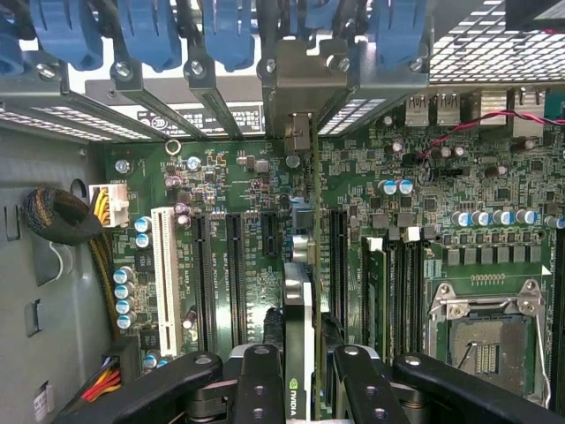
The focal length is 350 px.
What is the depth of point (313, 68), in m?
0.097
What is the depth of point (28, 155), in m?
0.151
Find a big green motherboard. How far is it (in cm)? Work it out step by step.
Location: (436, 247)
Endpoints: (114, 251), (555, 265)
Size in the image = sqrt((555 - 114)**2 + (265 - 251)**2) = 441 px
True size ~ 27.7 cm
Depth = focal length * true size / size in the image = 350 * 27.7 / 441 = 22.0 cm
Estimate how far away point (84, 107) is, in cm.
11.3
